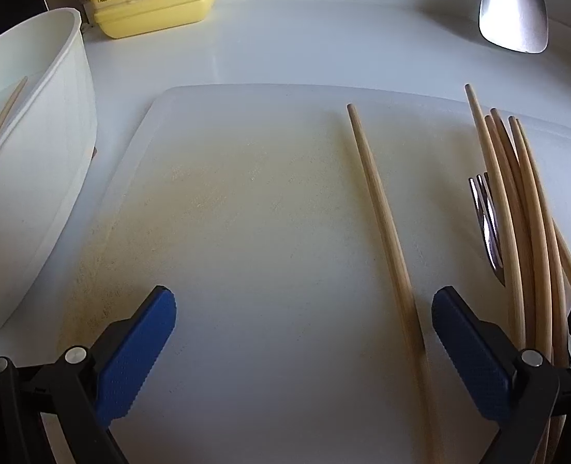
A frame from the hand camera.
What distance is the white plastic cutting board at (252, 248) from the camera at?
About 13.1 cm.
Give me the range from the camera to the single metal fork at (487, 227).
About 11.9 cm.
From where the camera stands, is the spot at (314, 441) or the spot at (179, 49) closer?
The spot at (314, 441).
